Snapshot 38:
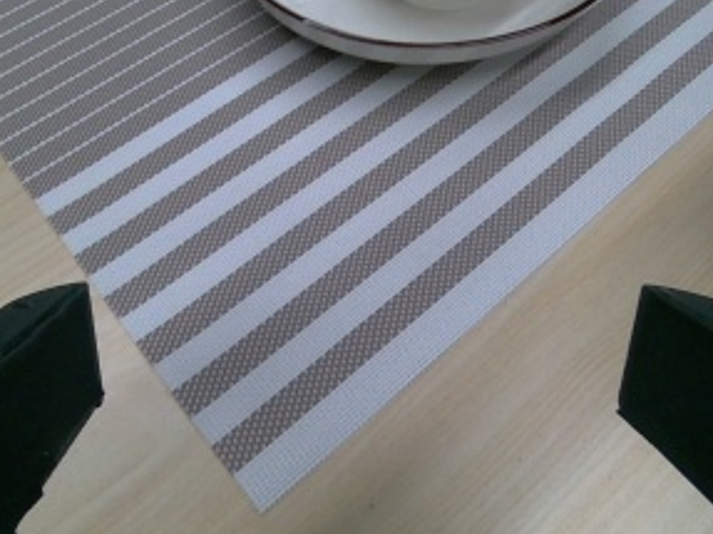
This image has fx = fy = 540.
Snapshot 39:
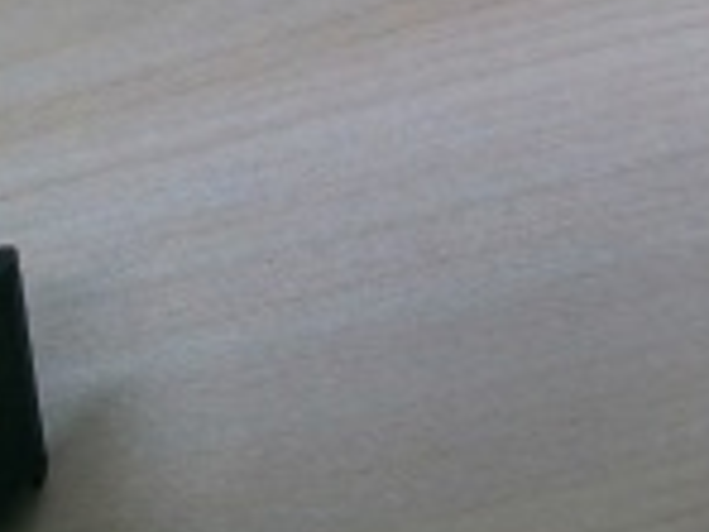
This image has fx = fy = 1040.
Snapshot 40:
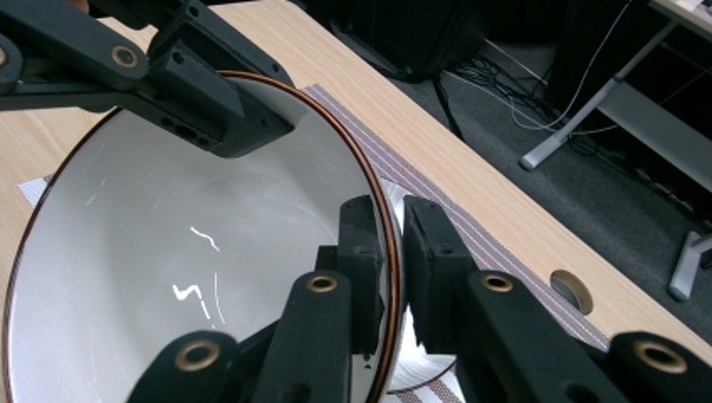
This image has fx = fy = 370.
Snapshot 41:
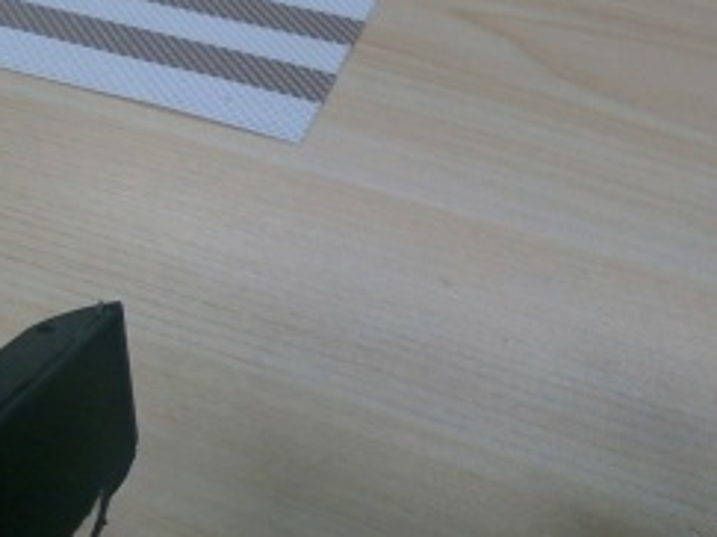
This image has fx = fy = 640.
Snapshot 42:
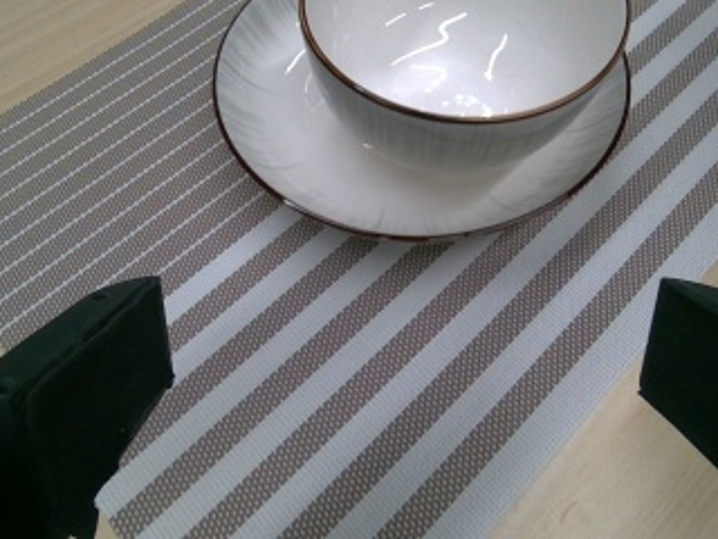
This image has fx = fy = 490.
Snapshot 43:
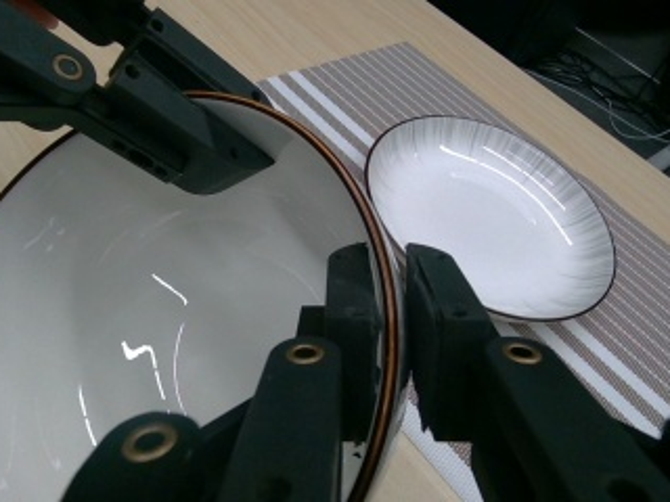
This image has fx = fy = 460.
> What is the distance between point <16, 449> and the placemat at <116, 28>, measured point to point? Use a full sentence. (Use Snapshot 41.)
Measured in 3D, the distance from point <16, 449> to the placemat at <116, 28> is 15.2 centimetres.
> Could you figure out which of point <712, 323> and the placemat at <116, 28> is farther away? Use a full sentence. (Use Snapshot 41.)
Between the placemat at <116, 28> and point <712, 323>, the one that lies farther from the camera is the placemat at <116, 28>.
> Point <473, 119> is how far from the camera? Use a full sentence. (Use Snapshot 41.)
Point <473, 119> has a depth from the camera of 16.3 centimetres.
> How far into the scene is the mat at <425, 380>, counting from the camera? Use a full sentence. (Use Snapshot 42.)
Seen from the camera, the mat at <425, 380> lies at a depth of 18.7 centimetres.
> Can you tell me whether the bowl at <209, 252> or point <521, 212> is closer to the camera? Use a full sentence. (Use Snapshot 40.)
The bowl at <209, 252> and point <521, 212> differ in depth, and the closer of them is the bowl at <209, 252>.
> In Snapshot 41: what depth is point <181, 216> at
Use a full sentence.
Point <181, 216> lies at roughly 14.9 centimetres from the camera.
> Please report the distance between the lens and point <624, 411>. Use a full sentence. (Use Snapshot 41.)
From the look of it, point <624, 411> is 12.3 centimetres from the camera.
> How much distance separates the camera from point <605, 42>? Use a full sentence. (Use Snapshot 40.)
The camera is separated from point <605, 42> by 158.8 centimetres.
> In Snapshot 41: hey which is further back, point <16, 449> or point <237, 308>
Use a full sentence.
Seen from the camera, of point <16, 449> and point <237, 308> the further one is point <237, 308>.
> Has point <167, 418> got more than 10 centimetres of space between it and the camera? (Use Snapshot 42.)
Yes
